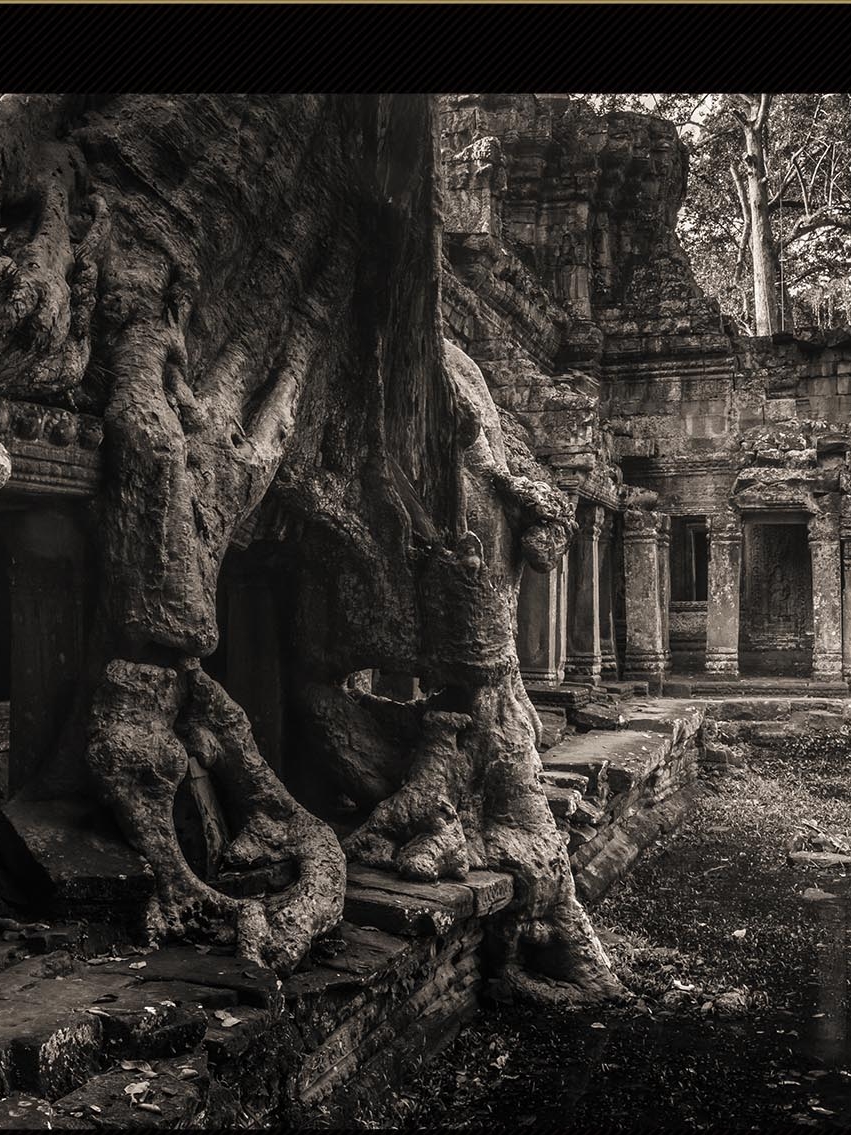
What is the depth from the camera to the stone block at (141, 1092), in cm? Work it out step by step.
Edges: (53, 1104), (208, 1089)
Actual span across the line of sight ≈ 39.5 cm
Apparent span = sqrt((208 - 53)^2 + (1104 - 1089)^2) = 156 px
Focal length ≈ 1210 px
Depth = focal length * actual span / apparent span = 1210 * 39.5 / 156 = 306.4 cm
